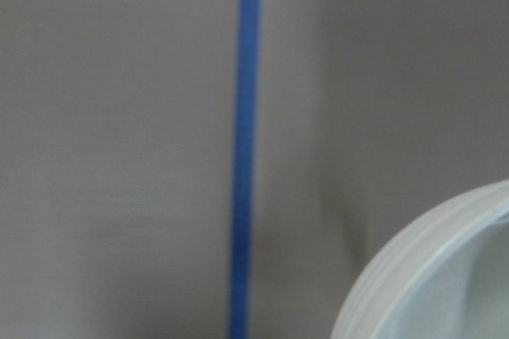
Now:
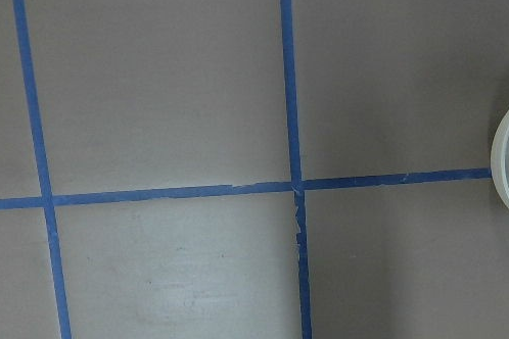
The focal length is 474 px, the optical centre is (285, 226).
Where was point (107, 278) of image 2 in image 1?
out of view
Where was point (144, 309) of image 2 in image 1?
out of view
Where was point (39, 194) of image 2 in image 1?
out of view
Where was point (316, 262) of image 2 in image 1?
out of view
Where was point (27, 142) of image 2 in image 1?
out of view
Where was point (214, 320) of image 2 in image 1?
out of view
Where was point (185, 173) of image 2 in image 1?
out of view
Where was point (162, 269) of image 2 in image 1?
out of view
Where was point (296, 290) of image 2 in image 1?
out of view
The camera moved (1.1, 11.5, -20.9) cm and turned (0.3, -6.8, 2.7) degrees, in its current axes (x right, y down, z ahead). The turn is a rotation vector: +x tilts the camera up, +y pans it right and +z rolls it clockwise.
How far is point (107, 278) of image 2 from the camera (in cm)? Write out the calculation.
In image 1: out of view, so can't triangulate
Depth: about 46.9 cm
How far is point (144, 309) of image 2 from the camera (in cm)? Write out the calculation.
In image 1: out of view, so can't triangulate
Depth: about 47.5 cm
